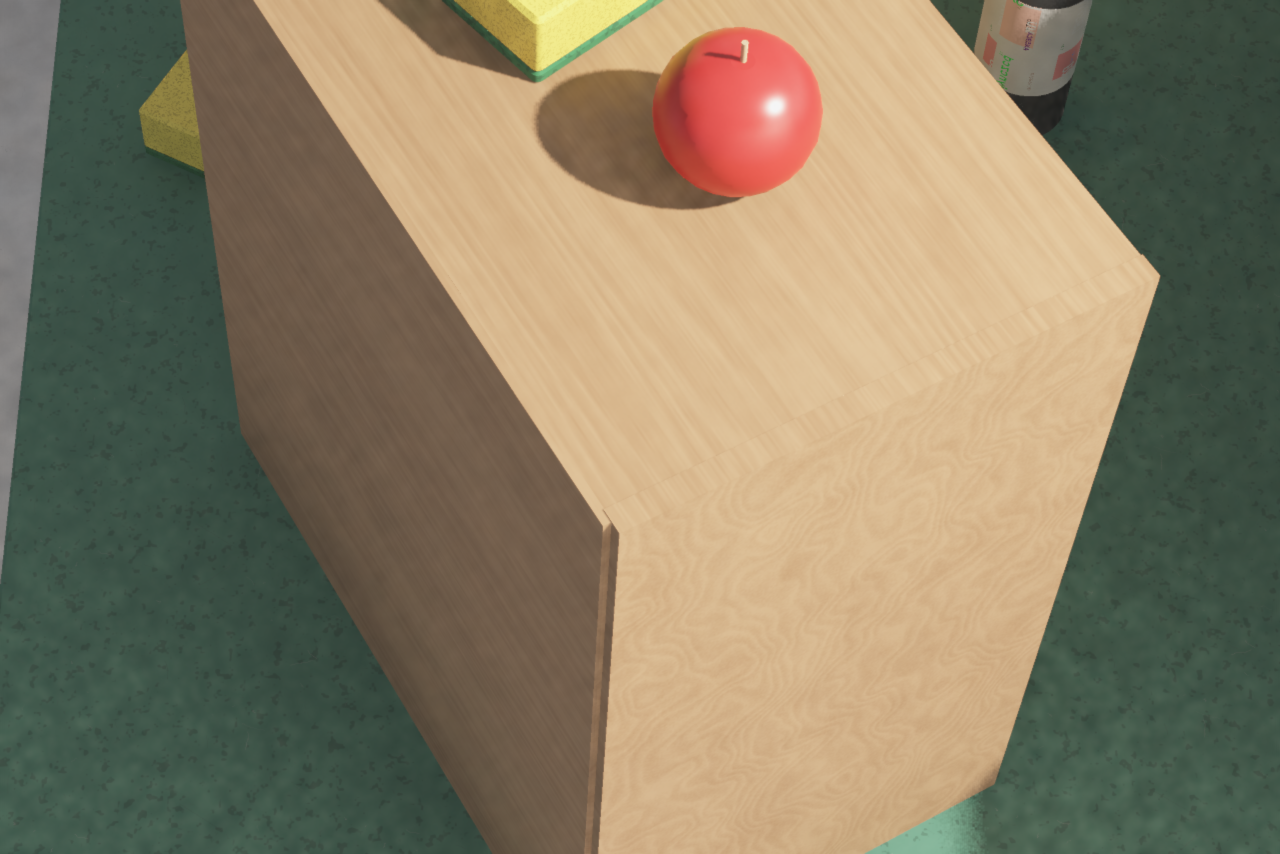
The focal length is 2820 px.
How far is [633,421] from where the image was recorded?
1.035m

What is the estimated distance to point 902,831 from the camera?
142.6 centimetres

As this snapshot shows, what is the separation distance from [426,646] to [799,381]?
1.195 feet

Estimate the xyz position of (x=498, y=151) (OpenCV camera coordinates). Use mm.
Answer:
(-55, -108, 1102)

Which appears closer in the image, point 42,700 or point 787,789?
point 787,789

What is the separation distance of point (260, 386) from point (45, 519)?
15.6 cm

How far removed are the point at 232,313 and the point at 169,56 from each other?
0.314 metres

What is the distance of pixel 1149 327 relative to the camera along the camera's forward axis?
160.9 centimetres

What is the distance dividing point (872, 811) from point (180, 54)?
0.646 metres

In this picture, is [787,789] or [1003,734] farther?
[1003,734]

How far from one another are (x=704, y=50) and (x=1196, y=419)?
23.83 inches

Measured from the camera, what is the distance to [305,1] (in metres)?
1.141

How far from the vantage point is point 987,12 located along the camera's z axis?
1.622 meters

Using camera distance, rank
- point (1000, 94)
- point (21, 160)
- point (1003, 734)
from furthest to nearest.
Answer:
point (21, 160), point (1003, 734), point (1000, 94)

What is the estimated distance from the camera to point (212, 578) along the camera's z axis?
149.3cm

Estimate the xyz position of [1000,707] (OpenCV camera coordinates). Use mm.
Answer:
(174, 135, 1361)

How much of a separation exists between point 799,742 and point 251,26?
0.394 metres

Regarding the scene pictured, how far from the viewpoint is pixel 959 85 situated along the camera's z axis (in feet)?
3.708

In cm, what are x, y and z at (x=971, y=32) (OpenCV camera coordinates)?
(20.3, -24.1, 172.6)

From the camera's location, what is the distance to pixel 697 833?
4.188ft

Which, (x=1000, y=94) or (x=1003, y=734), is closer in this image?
(x=1000, y=94)

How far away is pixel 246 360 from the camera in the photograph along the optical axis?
1.450m

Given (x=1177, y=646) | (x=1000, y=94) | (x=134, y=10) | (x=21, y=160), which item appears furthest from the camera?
(x=21, y=160)
